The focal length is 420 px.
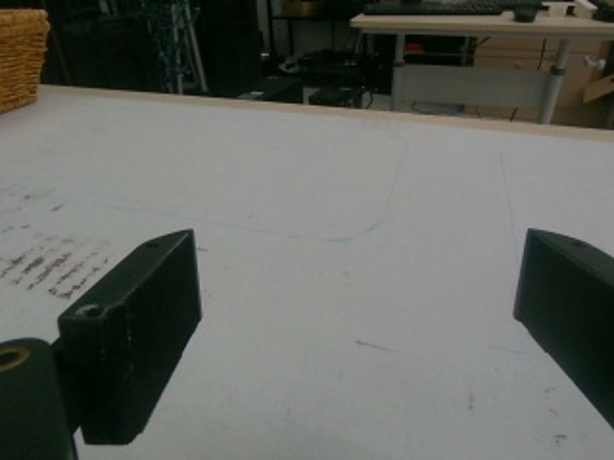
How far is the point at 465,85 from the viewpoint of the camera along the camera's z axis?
5.240 feet

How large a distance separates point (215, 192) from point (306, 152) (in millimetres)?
85

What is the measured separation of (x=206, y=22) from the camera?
7.362ft

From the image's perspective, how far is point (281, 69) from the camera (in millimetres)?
2974

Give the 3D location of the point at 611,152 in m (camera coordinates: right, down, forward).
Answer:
(0.234, -0.060, 0.311)

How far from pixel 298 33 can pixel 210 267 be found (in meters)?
3.28

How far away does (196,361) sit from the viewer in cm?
16.3

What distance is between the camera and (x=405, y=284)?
0.20 meters

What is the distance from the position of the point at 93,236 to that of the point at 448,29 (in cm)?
120.5

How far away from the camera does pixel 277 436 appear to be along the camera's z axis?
5.35 inches

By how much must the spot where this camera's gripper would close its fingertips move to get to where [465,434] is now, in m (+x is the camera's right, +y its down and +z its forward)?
(0.039, 0.060, 0.021)

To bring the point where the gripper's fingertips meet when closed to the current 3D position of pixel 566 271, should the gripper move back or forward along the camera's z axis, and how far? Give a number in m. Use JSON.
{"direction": "back", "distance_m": 0.030}

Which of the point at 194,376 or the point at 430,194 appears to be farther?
the point at 430,194

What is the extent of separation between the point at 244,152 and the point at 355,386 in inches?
8.86

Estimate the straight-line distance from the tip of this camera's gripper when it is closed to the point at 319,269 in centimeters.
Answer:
9.5

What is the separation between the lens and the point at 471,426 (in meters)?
0.14

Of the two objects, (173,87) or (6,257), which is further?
(173,87)

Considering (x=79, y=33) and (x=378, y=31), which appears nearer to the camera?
(x=378, y=31)

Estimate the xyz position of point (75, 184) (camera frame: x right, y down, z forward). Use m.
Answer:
(-0.160, -0.031, 0.293)

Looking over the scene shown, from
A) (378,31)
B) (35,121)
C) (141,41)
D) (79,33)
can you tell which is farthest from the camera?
(141,41)

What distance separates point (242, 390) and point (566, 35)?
1270 millimetres

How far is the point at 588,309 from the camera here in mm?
76

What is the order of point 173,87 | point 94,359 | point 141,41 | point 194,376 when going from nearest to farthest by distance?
1. point 94,359
2. point 194,376
3. point 141,41
4. point 173,87

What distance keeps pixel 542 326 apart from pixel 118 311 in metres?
0.09

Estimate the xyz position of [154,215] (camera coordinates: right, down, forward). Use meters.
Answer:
(-0.092, -0.009, 0.255)

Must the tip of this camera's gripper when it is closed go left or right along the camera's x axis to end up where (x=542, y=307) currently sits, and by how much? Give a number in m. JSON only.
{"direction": "right", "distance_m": 0.040}

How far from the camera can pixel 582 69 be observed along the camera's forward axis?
6.256 feet
